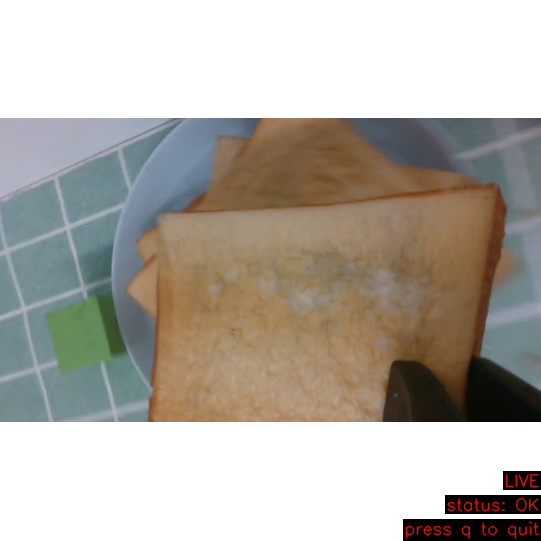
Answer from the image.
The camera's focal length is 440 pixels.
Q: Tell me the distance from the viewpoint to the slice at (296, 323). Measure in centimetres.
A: 13.7 cm
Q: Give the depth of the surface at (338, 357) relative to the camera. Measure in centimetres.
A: 13.2 cm
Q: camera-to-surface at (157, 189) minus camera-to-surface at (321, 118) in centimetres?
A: 6.4 cm
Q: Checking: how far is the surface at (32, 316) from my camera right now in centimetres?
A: 28.3 cm
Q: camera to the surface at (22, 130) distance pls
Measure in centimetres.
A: 23.7 cm
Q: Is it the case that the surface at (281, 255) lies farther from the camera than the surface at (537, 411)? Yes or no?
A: yes
